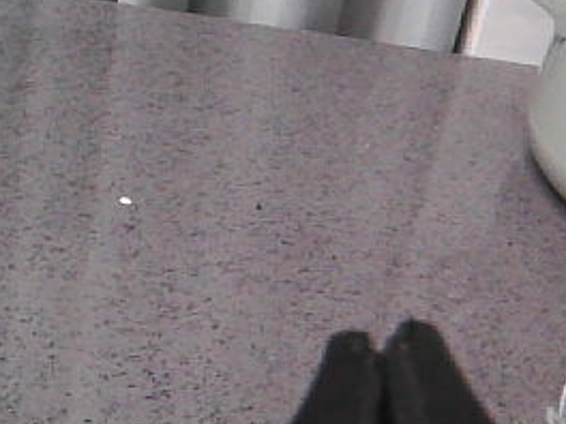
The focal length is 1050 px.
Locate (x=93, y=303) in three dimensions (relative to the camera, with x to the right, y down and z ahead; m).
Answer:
(-0.085, 0.041, 0.497)

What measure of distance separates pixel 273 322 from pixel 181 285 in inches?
1.91

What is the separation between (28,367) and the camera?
18.00 inches

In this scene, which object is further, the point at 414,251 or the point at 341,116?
the point at 341,116

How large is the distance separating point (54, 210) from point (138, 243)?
47 millimetres

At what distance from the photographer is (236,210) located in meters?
0.578

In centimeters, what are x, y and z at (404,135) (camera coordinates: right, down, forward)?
(7.9, -4.9, 67.9)

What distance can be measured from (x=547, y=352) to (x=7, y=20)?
0.414 m

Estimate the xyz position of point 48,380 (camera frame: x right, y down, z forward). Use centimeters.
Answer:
(-9.5, 6.8, 45.3)

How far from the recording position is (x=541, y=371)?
1.673 ft

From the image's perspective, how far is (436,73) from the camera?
30.37 inches

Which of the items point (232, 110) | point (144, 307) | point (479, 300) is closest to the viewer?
point (144, 307)

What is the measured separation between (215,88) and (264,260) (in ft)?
0.581

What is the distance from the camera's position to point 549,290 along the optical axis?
56.6cm

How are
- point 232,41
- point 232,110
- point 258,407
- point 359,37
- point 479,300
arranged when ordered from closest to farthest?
1. point 258,407
2. point 479,300
3. point 232,110
4. point 232,41
5. point 359,37

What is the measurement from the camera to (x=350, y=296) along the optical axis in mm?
534

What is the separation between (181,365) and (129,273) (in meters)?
0.065

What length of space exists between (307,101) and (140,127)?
120mm

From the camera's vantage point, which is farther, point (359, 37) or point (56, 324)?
point (359, 37)

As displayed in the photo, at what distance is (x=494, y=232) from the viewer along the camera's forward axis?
605 mm

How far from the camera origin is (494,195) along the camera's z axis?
0.639 metres

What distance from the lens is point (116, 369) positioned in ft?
1.526

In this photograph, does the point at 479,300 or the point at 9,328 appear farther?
the point at 479,300
